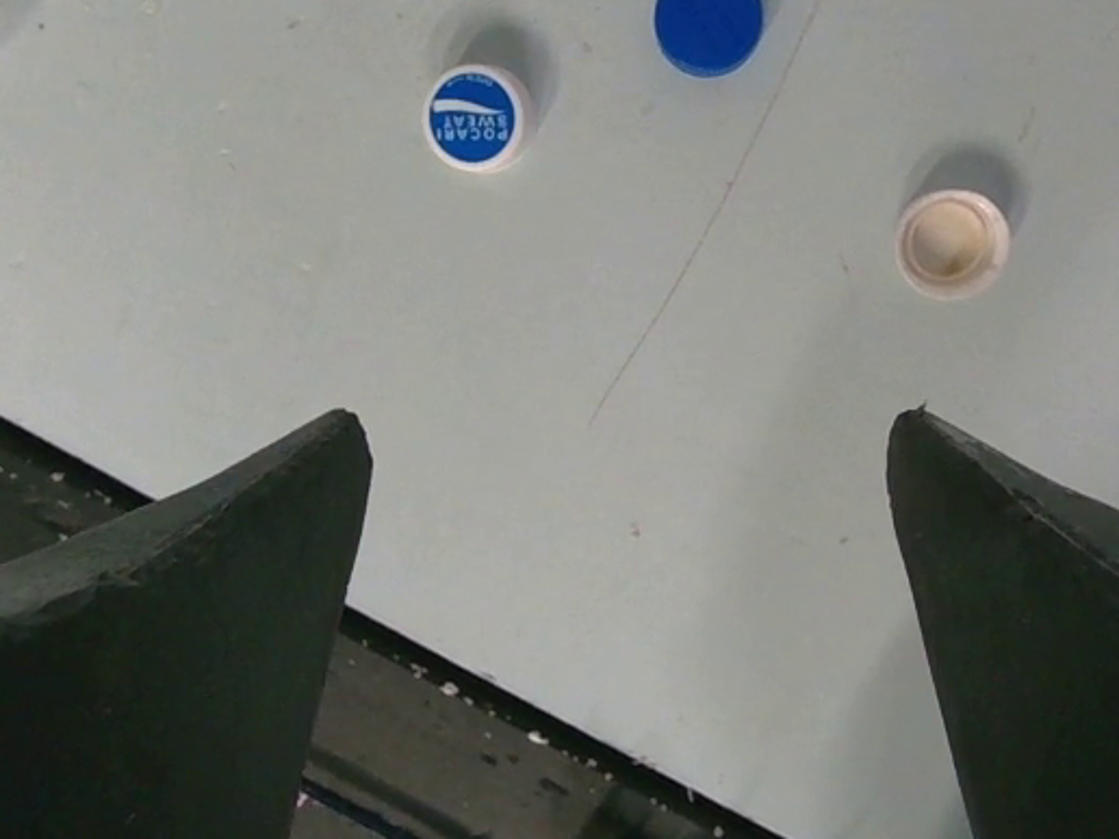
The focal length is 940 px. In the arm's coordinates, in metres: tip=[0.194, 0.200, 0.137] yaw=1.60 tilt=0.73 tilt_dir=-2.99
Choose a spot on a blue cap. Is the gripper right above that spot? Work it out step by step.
Blue cap: at (705, 20)
Spot straight below the gripper: (678, 310)
Error right in the image ~ 0.008 m
Error up in the image ~ 0.082 m
Image right, in the arm's axes = (cos(yaw), sin(yaw)) = (cos(1.60), sin(1.60)) = (-0.029, 1.000)
Image up, in the arm's axes = (-sin(yaw), cos(yaw)) = (-1.000, -0.029)
Move = error right * image right + error up * image up = 0.008 * (-0.029, 1.000) + 0.082 * (-1.000, -0.029) = (-0.082, 0.006) m
Target = tip + move = (0.194, 0.200) + (-0.082, 0.006) = (0.112, 0.206) m
Distance to move = sqrt((-0.082)**2 + 0.006**2) = 0.082 m
Lined up (within 0.02 m)? 0.082 >= 0.02, so no
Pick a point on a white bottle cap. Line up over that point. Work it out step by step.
White bottle cap: at (955, 226)
Spot straight below the gripper: (678, 310)
Error right in the image ~ 0.079 m
Error up in the image ~ 0.025 m
Image right, in the arm's axes = (cos(yaw), sin(yaw)) = (cos(1.60), sin(1.60)) = (-0.029, 1.000)
Image up, in the arm's axes = (-sin(yaw), cos(yaw)) = (-1.000, -0.029)
Move = error right * image right + error up * image up = 0.079 * (-0.029, 1.000) + 0.025 * (-1.000, -0.029) = (-0.027, 0.078) m
Target = tip + move = (0.194, 0.200) + (-0.027, 0.078) = (0.167, 0.278) m
Distance to move = sqrt((-0.027)**2 + 0.078**2) = 0.083 m
Lined up before the move (within 0.02 m)? 0.083 >= 0.02, so no
